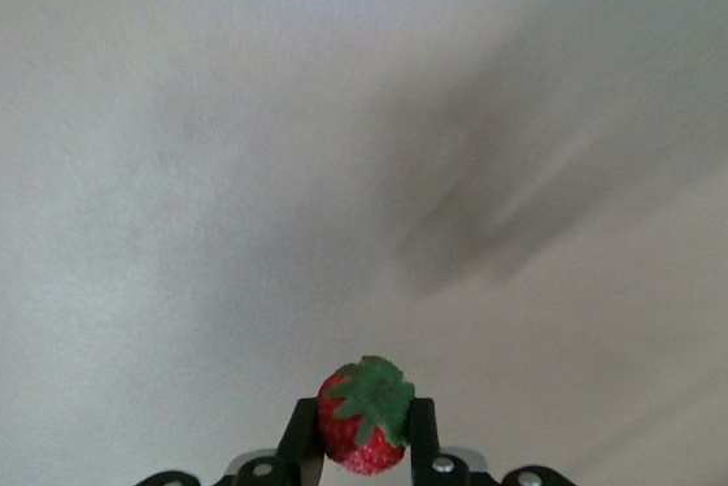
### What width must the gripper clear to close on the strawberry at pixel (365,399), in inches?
Around 1.0 in

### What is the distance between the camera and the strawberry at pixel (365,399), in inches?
Around 5.6 in

